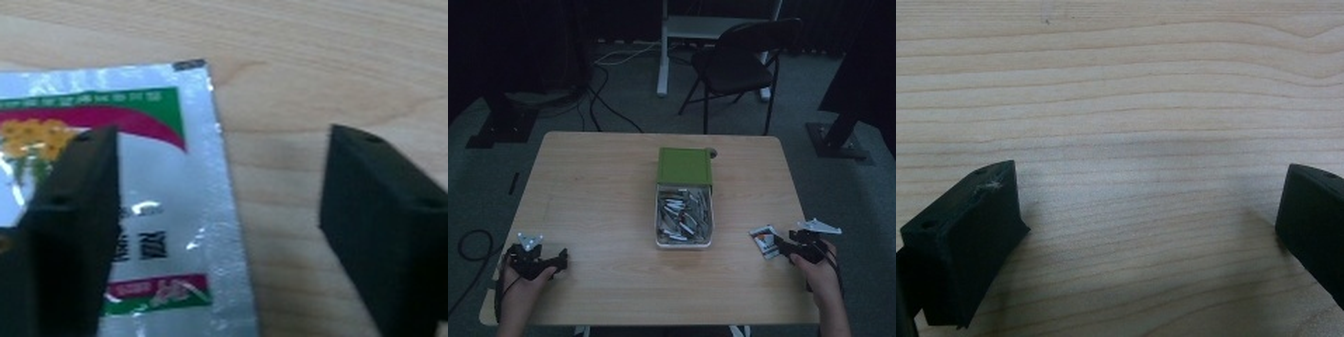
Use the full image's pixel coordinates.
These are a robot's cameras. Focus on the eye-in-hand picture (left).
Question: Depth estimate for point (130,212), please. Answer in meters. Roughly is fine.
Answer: 0.12 meters

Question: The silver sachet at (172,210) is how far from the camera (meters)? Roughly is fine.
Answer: 0.12 meters

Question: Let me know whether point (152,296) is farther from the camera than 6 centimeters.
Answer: yes

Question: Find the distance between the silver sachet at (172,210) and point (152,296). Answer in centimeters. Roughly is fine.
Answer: 2 centimeters

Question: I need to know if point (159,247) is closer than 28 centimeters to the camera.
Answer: yes

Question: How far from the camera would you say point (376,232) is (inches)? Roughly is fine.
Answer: 3 inches

